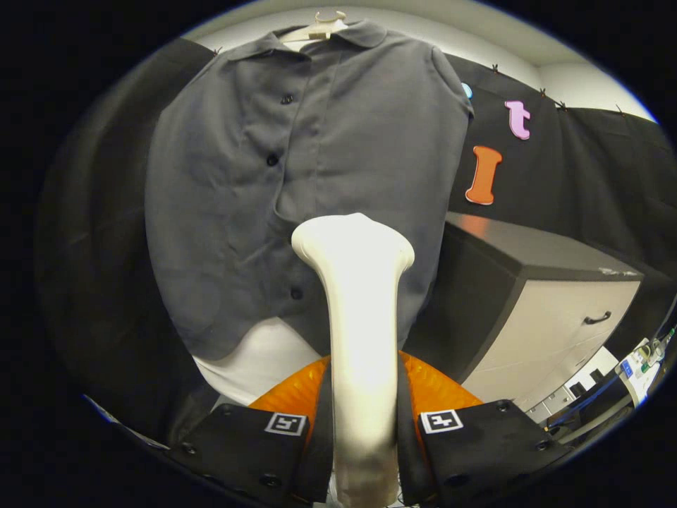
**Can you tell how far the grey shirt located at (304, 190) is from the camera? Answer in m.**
Its depth is about 0.259 meters.

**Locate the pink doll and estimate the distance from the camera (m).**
I can't see the pink doll here.

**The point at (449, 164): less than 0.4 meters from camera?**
yes

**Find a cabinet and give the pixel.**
(544, 310)

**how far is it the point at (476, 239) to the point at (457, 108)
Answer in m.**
Estimated: 0.198 meters.

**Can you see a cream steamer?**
yes

